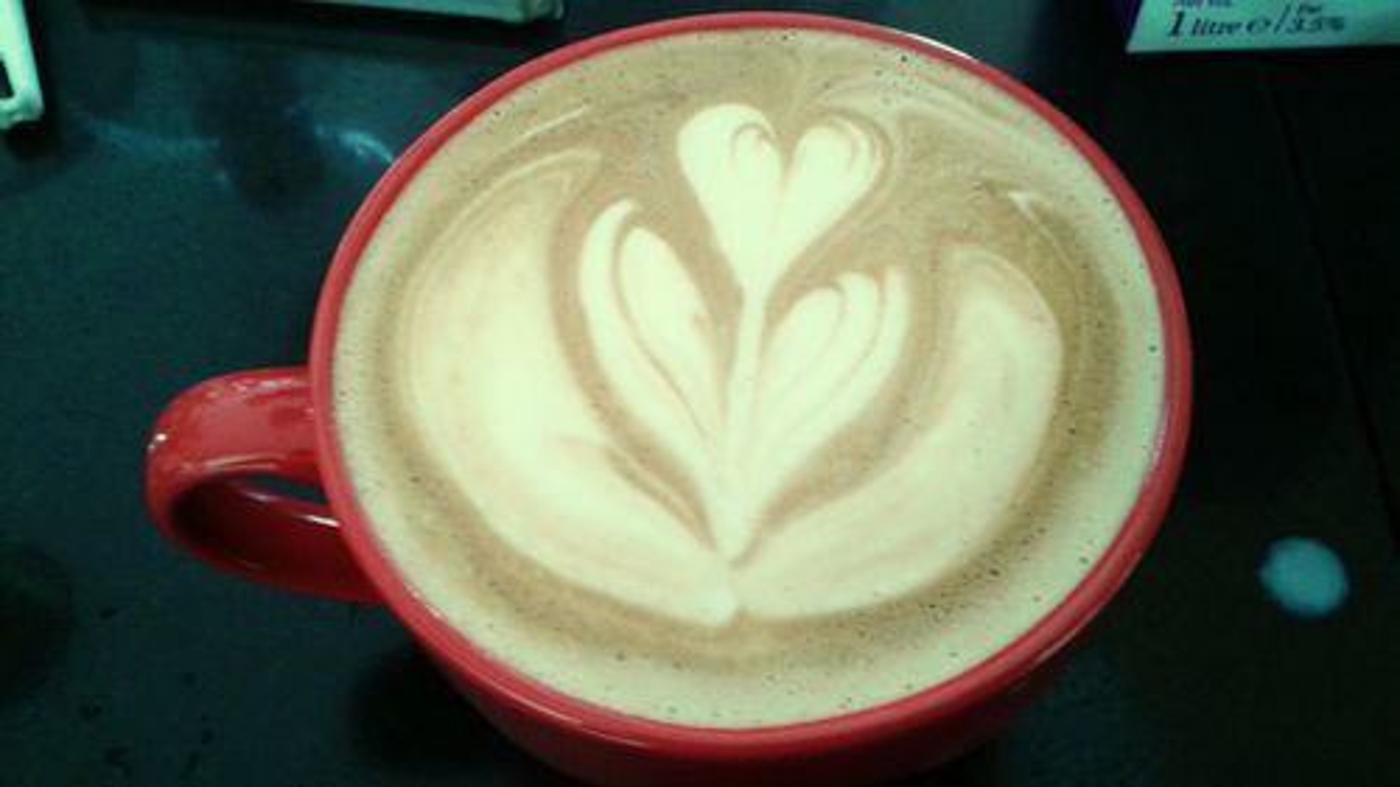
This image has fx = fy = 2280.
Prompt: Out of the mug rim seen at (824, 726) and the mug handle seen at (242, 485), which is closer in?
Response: That would be the mug rim.

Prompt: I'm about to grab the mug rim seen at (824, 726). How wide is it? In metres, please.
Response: It's about 0.102 metres across.

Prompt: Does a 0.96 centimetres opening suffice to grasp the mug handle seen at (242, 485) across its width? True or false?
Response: False

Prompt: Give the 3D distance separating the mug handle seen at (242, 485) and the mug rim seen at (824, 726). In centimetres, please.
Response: 9.7 centimetres

